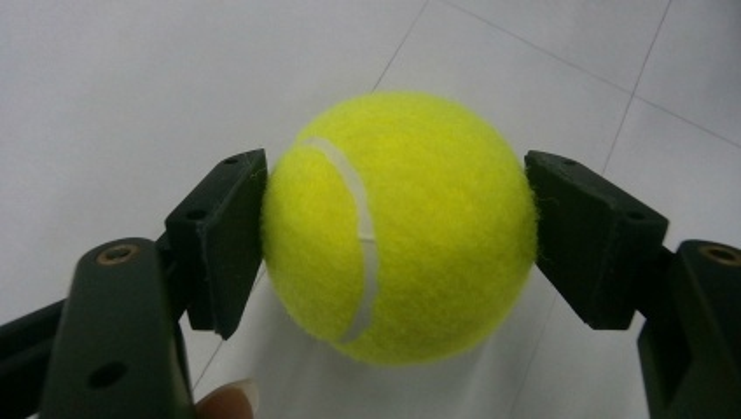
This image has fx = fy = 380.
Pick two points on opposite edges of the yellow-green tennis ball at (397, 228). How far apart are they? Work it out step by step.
Physical span ~ 6.5 cm
Opposite edges: (263, 228), (535, 228)
Span in the image = 535 - 263 = 272 px
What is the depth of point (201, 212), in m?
0.08
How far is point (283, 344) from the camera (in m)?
0.12
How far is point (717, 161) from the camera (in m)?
0.15
